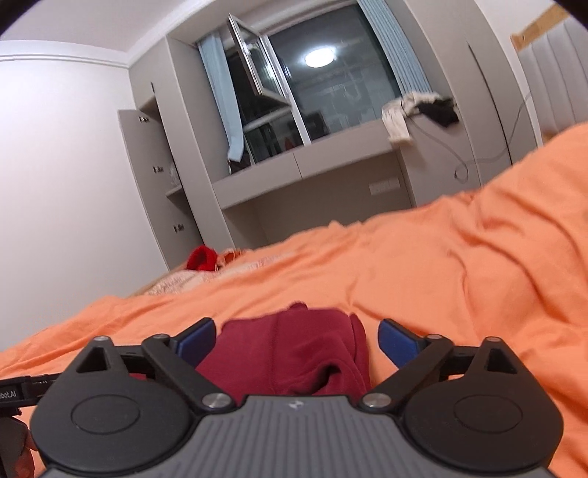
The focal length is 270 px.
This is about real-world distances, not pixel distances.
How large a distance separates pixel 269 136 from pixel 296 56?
2.987ft

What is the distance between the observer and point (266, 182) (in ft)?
6.135

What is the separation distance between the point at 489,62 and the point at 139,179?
2.797 metres

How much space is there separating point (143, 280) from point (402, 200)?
2.158m

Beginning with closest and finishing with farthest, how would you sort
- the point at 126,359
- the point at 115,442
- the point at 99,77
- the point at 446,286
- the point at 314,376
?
the point at 115,442 → the point at 126,359 → the point at 314,376 → the point at 446,286 → the point at 99,77

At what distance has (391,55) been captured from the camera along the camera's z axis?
1638 mm

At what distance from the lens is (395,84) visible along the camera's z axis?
205.6 centimetres

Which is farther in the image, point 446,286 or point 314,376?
point 446,286

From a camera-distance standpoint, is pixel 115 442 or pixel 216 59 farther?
pixel 216 59

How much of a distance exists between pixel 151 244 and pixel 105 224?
1.481 feet

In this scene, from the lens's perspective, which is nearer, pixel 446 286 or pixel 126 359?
pixel 126 359

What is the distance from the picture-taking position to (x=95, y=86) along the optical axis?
154.7cm

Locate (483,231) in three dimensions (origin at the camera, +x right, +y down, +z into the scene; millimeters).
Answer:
(260, -37, 319)

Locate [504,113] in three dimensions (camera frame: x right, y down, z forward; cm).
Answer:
(130.4, -91.6, 117.4)

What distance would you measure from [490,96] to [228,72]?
7.222ft

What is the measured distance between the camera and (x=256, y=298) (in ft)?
1.608

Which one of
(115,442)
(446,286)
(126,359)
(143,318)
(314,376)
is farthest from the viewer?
(143,318)

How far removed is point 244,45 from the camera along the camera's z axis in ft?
5.436

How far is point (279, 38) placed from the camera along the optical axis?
2112 millimetres

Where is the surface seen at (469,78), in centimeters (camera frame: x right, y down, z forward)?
(108.0, -113.0, 118.6)

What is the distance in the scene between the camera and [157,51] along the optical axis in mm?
1734

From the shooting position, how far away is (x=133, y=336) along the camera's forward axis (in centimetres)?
53.9

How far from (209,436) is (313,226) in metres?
2.376
